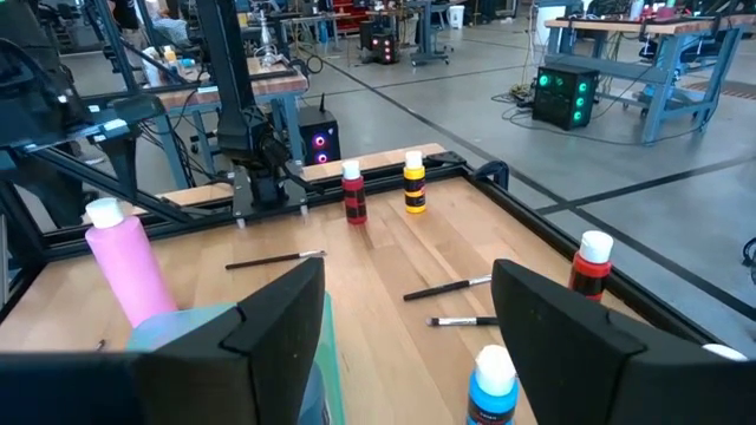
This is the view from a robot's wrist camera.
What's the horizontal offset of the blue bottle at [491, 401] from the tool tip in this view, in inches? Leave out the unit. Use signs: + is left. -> -2.7
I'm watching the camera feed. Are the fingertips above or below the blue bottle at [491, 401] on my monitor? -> above
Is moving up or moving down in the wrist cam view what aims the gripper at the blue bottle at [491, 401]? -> down
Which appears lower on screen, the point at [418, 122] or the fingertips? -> the fingertips
